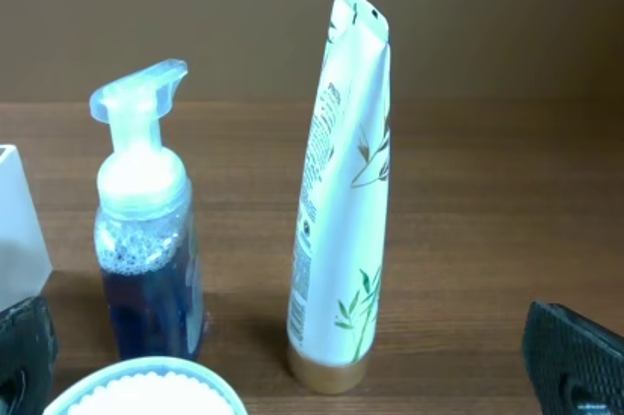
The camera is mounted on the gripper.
forward gripper travel left to the pump bottle at (145, 237):
5 in
hand lateral shift for the pump bottle at (145, 237):
3 in to the left
